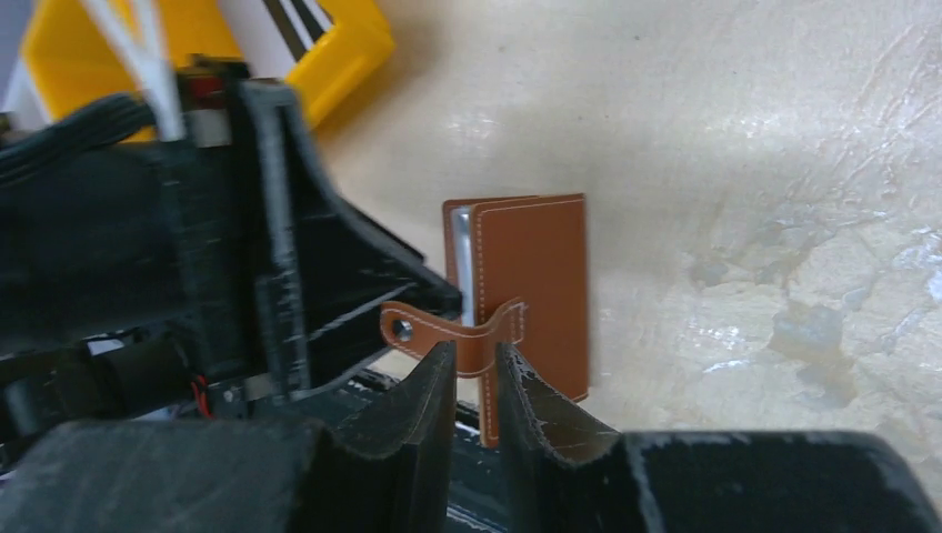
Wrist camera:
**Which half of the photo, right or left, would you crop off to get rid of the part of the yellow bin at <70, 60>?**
left

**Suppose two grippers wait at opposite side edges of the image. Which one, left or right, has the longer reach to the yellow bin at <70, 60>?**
right

